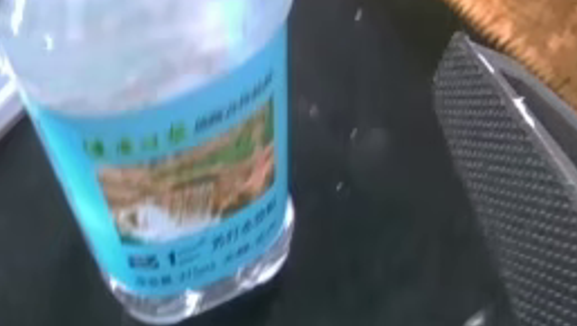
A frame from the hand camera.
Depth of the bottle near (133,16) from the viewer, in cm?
12 cm
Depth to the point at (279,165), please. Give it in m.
0.18 m
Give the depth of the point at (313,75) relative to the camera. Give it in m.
0.27 m
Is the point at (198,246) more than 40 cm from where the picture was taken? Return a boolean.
False
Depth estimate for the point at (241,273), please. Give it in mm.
203 mm
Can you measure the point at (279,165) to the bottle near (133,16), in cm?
7 cm
